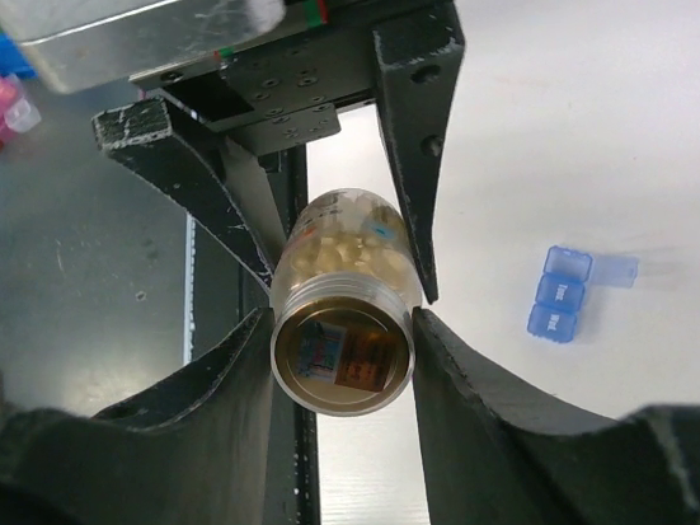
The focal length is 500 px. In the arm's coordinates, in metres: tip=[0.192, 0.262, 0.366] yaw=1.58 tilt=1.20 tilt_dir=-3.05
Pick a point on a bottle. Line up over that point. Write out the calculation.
Bottle: at (347, 287)
Going straight down, the gripper lands at: (344, 318)
Offset right in the image ≈ 0.005 m
Offset up in the image ≈ 0.005 m
Image right, in the arm's axes = (cos(yaw), sin(yaw)) = (cos(1.58), sin(1.58)) = (-0.009, 1.000)
Image up, in the arm's axes = (-sin(yaw), cos(yaw)) = (-1.000, -0.009)
Move = offset right × image right + offset up × image up = 0.005 × (-0.009, 1.000) + 0.005 × (-1.000, -0.009) = (-0.005, 0.005) m
New position = tip + move = (0.192, 0.262) + (-0.005, 0.005) = (0.187, 0.267) m
Length of the move = √((-0.005)² + 0.005²) = 0.007 m
Lined up to begin with (within 0.02 m)? 0.007 < 0.02, so yes
